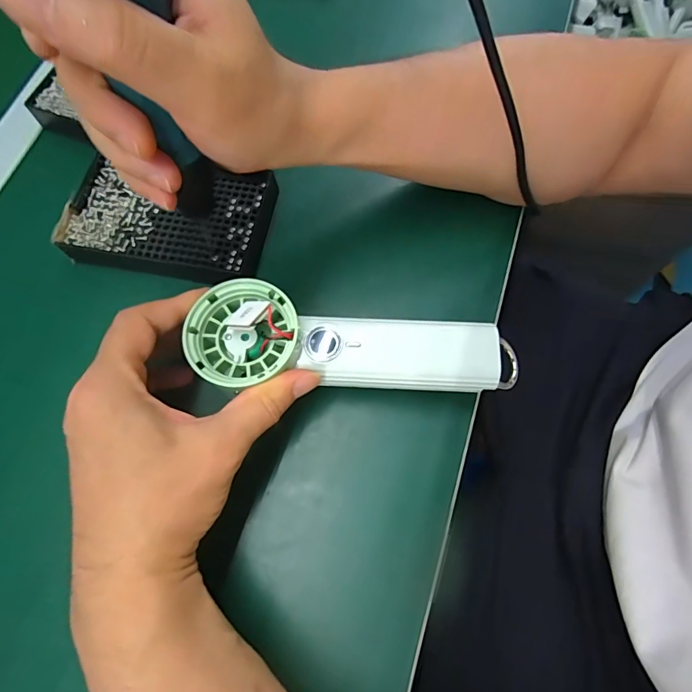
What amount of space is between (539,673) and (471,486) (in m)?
0.154

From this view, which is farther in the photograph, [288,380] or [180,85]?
[288,380]

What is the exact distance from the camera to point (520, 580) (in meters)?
0.387

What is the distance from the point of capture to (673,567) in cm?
28.4

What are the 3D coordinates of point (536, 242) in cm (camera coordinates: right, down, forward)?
(16.3, -8.8, 37.1)

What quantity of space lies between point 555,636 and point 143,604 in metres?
0.352

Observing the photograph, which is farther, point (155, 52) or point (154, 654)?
point (154, 654)

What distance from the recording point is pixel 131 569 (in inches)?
7.02

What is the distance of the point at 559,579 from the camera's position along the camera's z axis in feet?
1.250

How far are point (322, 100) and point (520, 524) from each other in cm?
38.5

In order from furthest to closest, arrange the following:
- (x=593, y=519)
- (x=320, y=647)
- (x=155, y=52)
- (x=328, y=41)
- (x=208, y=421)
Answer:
(x=328, y=41) > (x=593, y=519) > (x=320, y=647) > (x=208, y=421) > (x=155, y=52)

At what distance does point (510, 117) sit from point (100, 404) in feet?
0.825

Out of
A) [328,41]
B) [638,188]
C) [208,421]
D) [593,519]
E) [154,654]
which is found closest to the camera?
[154,654]

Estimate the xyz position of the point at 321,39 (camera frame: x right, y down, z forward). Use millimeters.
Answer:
(-26, -327, 461)

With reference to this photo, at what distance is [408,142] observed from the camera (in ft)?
0.799

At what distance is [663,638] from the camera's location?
25.5 centimetres

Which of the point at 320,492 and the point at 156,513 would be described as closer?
the point at 156,513

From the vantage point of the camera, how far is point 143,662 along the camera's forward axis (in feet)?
0.553

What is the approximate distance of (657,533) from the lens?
11.94 inches

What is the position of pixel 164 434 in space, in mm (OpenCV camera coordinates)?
(-82, 40, 195)

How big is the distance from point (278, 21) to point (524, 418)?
47.4 centimetres

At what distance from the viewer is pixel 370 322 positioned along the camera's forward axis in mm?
253

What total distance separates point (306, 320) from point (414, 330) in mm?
63
